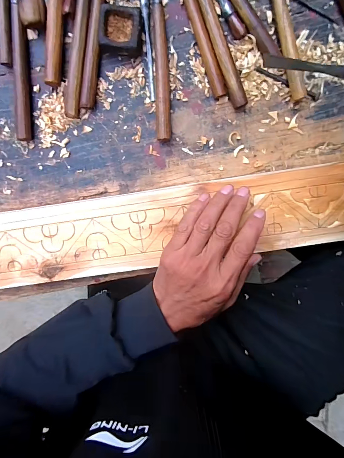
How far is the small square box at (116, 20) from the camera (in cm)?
32.5
